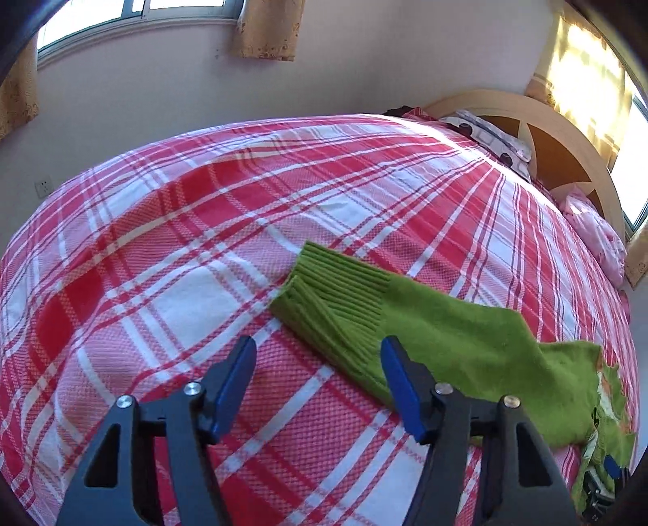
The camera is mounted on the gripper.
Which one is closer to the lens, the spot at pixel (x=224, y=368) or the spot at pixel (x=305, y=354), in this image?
spot at pixel (x=224, y=368)
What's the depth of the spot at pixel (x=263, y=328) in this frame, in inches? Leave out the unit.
5.4
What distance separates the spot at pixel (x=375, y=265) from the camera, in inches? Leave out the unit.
7.4
